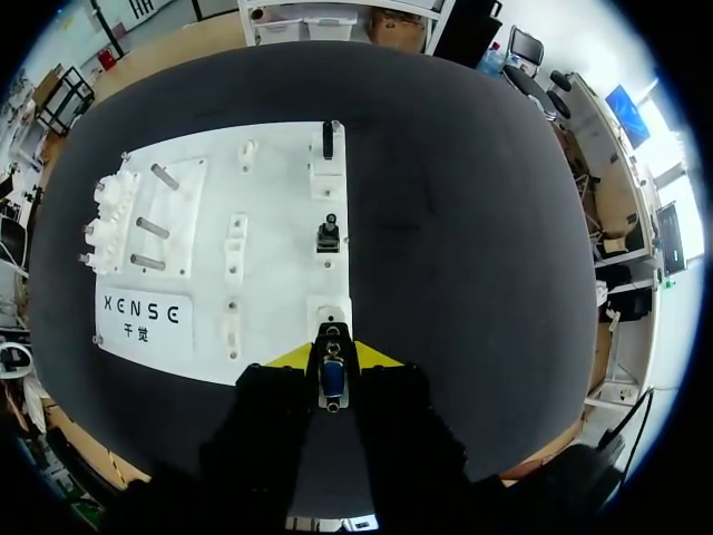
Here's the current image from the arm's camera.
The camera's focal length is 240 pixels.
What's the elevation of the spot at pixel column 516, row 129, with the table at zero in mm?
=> 0
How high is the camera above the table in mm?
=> 196
